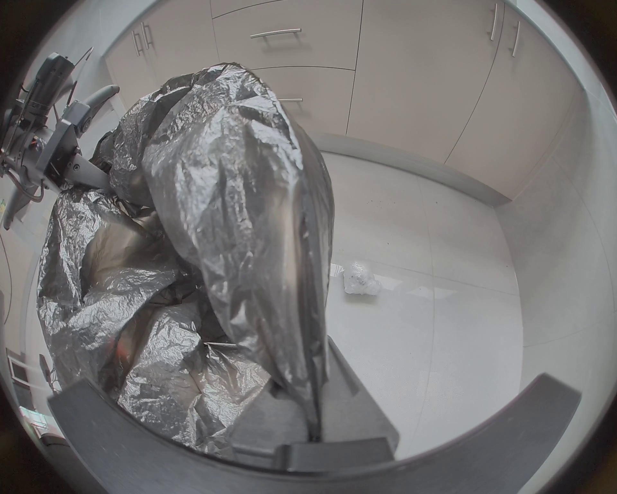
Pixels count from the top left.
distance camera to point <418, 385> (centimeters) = 25.8
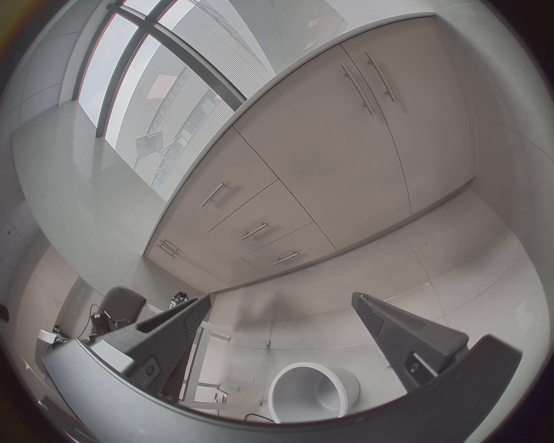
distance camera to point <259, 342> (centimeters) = 62.6
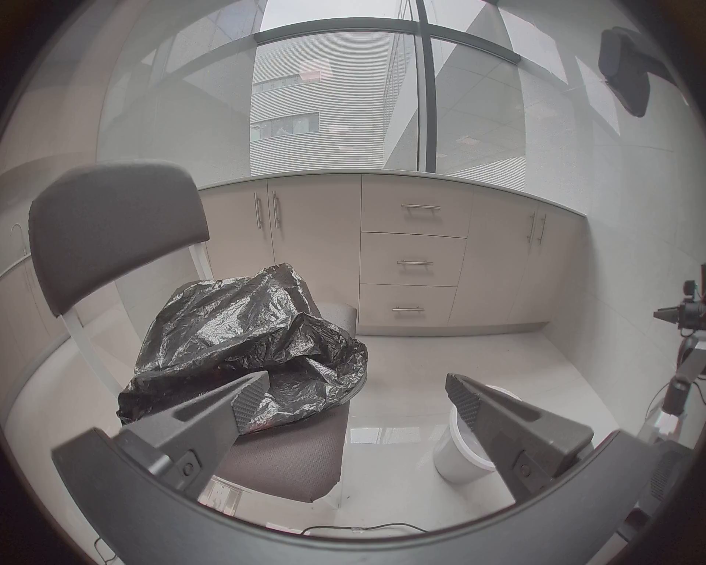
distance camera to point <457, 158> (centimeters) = 99.0
